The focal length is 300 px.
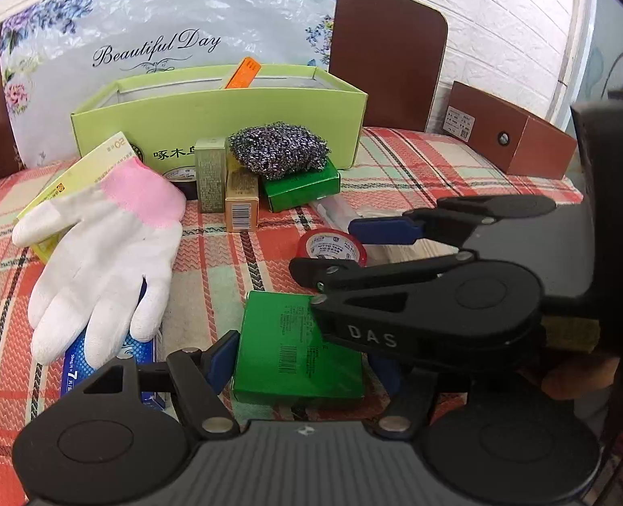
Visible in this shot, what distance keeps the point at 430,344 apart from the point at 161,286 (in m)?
0.13

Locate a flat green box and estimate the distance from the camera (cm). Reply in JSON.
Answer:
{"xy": [297, 346], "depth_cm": 13.1}

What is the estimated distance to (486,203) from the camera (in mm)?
152

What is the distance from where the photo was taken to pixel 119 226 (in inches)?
6.57

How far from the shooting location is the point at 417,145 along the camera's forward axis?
405 millimetres

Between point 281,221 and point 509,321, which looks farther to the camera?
point 281,221

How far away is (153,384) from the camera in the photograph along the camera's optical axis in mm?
83

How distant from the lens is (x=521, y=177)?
1.369ft

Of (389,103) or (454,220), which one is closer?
(454,220)

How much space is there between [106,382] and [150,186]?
17.0 cm

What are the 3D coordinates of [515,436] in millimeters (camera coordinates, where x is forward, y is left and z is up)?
(46, -46, -40)

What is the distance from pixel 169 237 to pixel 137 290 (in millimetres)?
47

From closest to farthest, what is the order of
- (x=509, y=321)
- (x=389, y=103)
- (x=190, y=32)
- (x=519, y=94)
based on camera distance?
(x=509, y=321) < (x=190, y=32) < (x=389, y=103) < (x=519, y=94)

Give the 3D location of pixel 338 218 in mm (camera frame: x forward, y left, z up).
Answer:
(243, -22, 28)

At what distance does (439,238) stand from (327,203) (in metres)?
0.11

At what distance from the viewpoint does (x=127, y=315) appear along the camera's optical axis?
124 millimetres

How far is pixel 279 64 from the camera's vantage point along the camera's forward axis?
1.135ft

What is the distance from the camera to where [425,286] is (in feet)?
0.32
